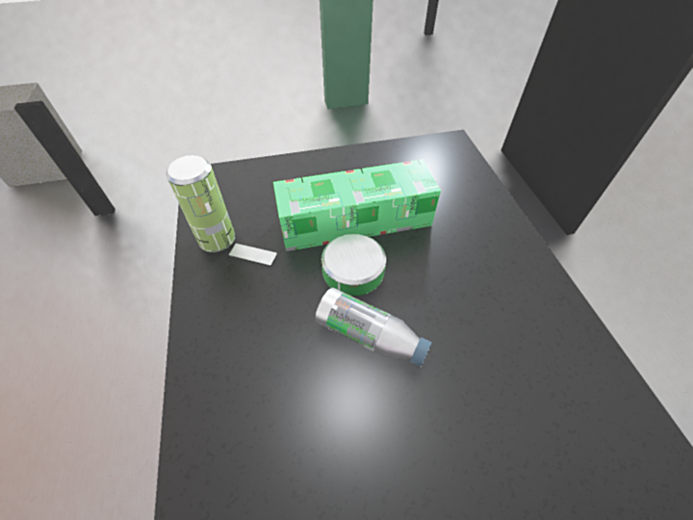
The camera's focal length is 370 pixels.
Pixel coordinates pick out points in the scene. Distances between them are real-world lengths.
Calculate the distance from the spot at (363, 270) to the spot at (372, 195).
10.7 cm
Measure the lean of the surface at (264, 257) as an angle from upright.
88 deg
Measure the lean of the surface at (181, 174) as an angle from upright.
88 deg
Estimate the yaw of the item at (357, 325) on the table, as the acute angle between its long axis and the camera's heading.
61 deg
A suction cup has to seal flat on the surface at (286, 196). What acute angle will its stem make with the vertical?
0 deg
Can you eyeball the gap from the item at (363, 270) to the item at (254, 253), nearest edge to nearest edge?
7.1 cm
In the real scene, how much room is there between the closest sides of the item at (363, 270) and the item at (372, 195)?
1.5 cm
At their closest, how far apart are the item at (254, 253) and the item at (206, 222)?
0.5 cm
